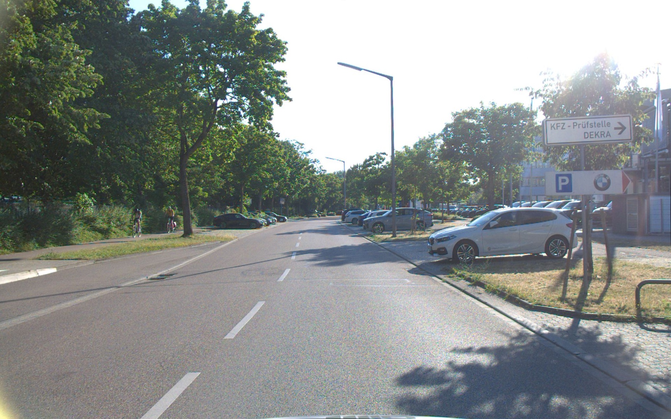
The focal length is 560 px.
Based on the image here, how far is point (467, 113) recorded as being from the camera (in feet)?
111

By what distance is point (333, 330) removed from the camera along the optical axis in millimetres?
7493

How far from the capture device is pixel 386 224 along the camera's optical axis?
36.1m

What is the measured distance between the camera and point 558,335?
7038mm

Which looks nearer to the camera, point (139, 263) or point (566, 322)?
point (566, 322)

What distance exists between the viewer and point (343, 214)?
229 feet

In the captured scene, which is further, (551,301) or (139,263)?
(139,263)

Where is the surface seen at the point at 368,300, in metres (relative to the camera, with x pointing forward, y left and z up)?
(10.10, -0.49, -1.61)

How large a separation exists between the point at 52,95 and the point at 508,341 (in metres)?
14.1

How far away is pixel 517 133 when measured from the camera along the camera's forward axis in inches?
1337

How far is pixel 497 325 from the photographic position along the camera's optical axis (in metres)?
7.76

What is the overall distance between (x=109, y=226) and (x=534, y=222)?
2588 centimetres

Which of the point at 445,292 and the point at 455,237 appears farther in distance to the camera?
the point at 455,237

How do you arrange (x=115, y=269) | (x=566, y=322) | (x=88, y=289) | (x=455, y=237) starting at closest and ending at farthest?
1. (x=566, y=322)
2. (x=88, y=289)
3. (x=455, y=237)
4. (x=115, y=269)

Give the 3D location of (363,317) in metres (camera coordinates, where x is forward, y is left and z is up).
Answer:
(8.31, -0.33, -1.56)

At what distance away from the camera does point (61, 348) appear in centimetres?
694

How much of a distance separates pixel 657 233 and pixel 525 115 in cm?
1288

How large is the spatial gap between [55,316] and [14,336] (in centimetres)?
168

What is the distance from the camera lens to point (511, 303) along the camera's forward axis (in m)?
9.54

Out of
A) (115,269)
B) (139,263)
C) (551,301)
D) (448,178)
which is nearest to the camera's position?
(551,301)

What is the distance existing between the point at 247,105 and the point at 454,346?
27331 mm

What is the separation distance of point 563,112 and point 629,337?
5.77 m

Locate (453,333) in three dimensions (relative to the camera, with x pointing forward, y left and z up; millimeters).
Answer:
(7246, -1442, -1568)
